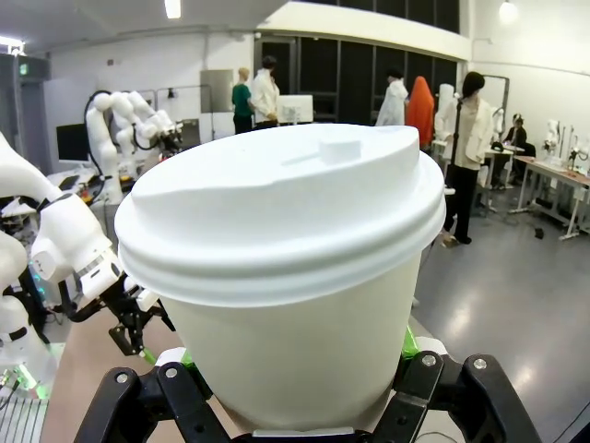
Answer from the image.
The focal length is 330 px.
1. The surface at 401,61 vs the surface at 465,308: is the first one farther from the camera? Return a boolean.
True
2. Guess how far the surface at 477,143 is from the lens.
Around 2.70 meters.
3. Which is at less depth: the surface at 527,308 or the surface at 232,40?
The closer one is the surface at 527,308.
4. depth from camera for the surface at 548,16
It's roughly 4.17 meters from the lens.
5. How far does the camera sit from the surface at 45,199?
Maybe 0.56 meters.
6. I need the actual distance from the surface at 527,308 to the surface at 401,61, not the on-screen one.
5.94 meters
